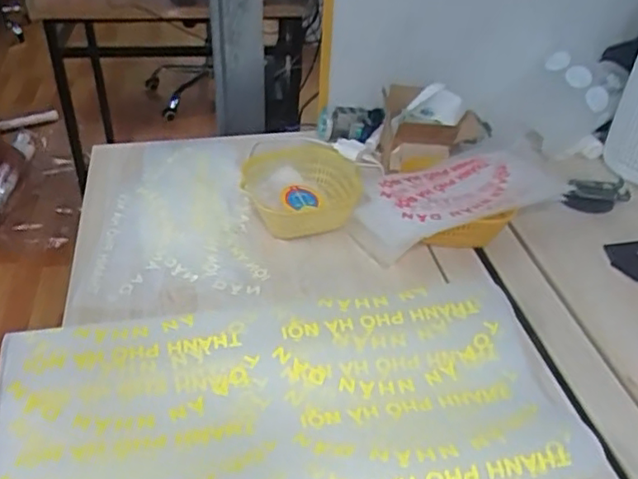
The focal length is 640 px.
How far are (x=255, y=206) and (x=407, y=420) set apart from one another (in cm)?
44.5

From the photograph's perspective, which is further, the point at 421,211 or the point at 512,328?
the point at 421,211

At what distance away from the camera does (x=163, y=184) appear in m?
1.074

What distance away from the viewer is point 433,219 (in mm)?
927

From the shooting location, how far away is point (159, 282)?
87.9 centimetres

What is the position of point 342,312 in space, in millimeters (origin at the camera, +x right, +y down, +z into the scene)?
(29, 89, 774)

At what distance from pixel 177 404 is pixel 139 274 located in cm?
27.5

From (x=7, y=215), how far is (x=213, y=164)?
56.56 inches

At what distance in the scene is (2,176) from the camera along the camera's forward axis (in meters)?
2.421

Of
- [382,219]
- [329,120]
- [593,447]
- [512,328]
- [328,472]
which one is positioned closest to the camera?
[328,472]

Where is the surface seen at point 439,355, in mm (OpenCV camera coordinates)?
(143, 138, 764)

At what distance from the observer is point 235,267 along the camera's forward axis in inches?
35.80

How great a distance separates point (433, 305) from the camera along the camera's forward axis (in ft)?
2.614

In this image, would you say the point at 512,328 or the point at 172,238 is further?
the point at 172,238

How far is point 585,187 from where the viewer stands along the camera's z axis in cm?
113.9

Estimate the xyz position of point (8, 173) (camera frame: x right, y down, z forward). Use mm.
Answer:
(-1217, -258, 2443)

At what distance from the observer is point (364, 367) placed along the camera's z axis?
2.407ft

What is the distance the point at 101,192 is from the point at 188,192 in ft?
0.473

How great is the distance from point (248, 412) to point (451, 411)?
0.735ft

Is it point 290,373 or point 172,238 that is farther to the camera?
point 172,238

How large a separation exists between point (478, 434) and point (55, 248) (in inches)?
71.02

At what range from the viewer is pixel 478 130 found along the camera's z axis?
1241 millimetres

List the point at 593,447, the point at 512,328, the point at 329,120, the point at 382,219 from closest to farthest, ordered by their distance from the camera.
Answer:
the point at 593,447
the point at 512,328
the point at 382,219
the point at 329,120
